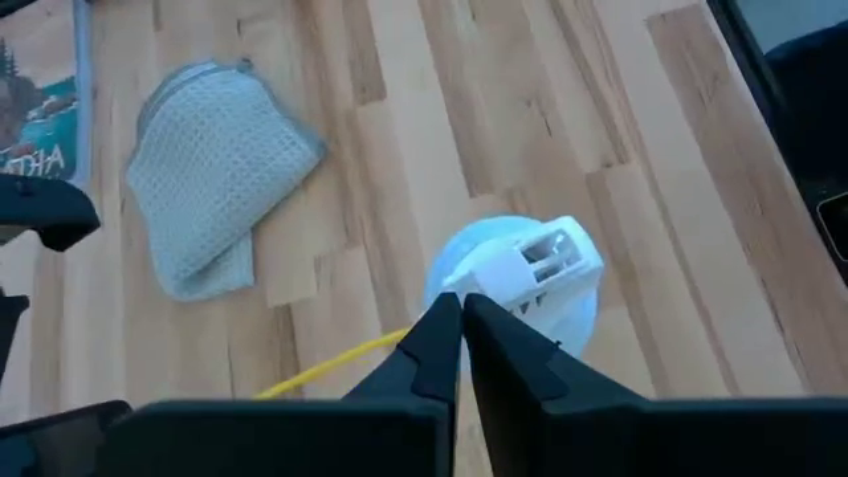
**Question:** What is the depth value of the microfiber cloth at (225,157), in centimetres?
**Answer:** Its depth is about 32.7 cm.

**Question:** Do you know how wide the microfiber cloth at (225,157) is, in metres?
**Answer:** 0.117 m wide.

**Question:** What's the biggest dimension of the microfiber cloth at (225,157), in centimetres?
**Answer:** That's around 17.6 cm.

